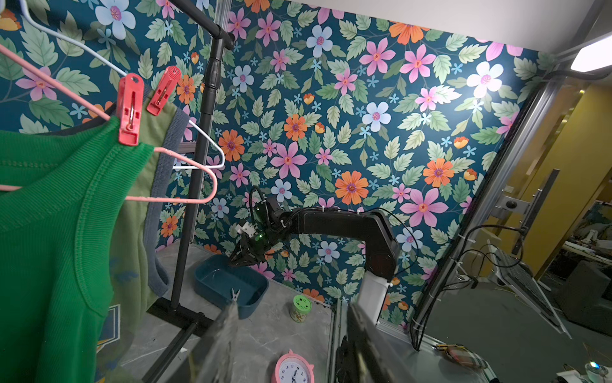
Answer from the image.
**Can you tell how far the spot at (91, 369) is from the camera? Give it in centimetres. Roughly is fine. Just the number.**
24

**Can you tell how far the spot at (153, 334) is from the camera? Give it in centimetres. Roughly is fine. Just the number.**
56

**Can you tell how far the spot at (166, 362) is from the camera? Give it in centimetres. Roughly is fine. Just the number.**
51

